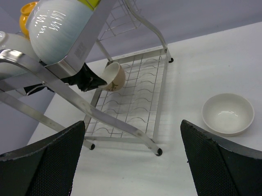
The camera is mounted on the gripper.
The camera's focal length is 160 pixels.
With respect to the gripper tips, the lateral displacement of the white bowl at 228,113 is 0.26 m to the right.
The approach-axis offset between the TCP and the white bowl at 228,113 is 0.17 m.
